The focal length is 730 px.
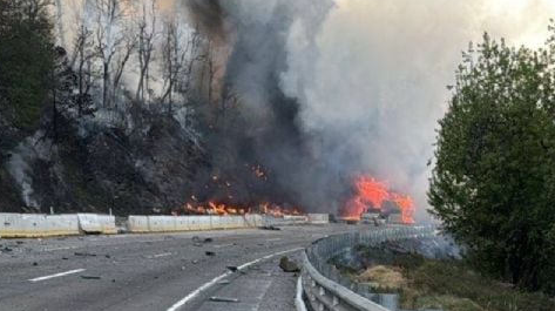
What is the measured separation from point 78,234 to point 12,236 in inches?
241

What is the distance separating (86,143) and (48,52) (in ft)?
34.3

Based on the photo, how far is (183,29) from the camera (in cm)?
7512

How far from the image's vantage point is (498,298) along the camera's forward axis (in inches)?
841

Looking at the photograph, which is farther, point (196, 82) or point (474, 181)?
point (196, 82)

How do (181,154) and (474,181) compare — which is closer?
(474,181)

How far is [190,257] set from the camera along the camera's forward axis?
2427cm

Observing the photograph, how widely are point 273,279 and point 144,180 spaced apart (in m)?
40.0

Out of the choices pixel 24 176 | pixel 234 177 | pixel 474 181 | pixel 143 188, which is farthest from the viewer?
pixel 234 177

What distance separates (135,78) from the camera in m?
69.4

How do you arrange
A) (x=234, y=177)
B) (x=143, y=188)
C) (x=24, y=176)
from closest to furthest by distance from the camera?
(x=24, y=176), (x=143, y=188), (x=234, y=177)

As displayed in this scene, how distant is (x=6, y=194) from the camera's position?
43.4 metres

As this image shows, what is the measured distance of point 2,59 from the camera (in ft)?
141

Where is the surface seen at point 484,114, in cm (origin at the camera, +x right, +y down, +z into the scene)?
(847, -168, 2970)

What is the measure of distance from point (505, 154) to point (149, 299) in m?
19.4

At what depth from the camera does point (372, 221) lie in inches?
2809

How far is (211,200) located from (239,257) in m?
37.7

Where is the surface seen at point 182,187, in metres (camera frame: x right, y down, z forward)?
(-7.98, 2.66, 61.07)

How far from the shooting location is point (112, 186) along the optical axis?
53793 millimetres

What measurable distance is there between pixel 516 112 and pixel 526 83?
5.46 feet

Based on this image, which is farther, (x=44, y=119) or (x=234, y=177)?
(x=234, y=177)

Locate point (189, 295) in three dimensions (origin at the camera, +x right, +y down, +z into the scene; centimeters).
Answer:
(-173, 274, 1426)

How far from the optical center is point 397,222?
7694 cm
